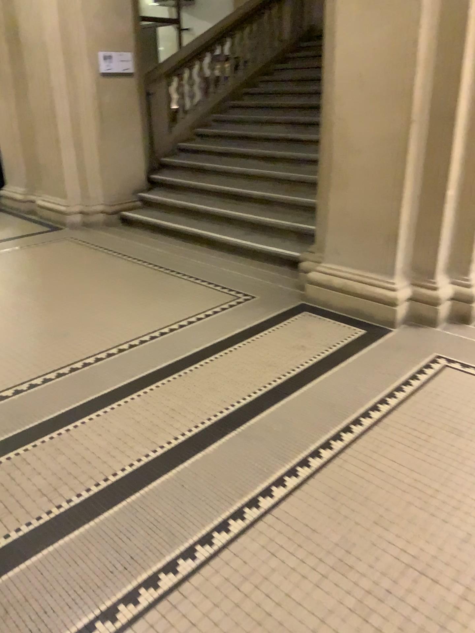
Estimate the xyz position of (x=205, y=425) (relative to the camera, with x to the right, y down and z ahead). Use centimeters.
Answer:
(-15, 54, 245)

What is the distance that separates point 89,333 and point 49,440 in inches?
44.4

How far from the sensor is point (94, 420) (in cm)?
250

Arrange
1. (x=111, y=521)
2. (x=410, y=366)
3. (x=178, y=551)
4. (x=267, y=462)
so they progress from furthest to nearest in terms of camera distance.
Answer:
(x=410, y=366) > (x=267, y=462) > (x=111, y=521) > (x=178, y=551)

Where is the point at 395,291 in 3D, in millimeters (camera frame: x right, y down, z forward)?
(1026, -115, 3389)

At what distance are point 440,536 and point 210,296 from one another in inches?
98.7

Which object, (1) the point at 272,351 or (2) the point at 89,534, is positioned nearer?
(2) the point at 89,534

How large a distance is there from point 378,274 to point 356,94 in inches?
44.7

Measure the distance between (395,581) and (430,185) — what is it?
2358 millimetres

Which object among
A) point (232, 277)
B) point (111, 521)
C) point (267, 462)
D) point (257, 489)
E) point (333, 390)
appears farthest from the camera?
point (232, 277)

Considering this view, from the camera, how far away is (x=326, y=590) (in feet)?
5.32

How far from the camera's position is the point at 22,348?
10.6 ft

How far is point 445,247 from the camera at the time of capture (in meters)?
3.30

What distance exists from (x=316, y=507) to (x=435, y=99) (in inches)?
94.7

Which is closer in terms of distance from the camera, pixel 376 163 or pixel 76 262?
pixel 376 163

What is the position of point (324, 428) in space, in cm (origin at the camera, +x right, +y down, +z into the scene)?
(40, 54, 240)

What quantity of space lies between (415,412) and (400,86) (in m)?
1.87

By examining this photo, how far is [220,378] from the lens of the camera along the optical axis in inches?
112

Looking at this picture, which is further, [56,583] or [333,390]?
[333,390]

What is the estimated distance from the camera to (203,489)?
2041 mm

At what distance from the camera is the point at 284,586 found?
1.64 m

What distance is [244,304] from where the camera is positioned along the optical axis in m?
3.84

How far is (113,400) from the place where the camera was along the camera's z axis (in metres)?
2.66
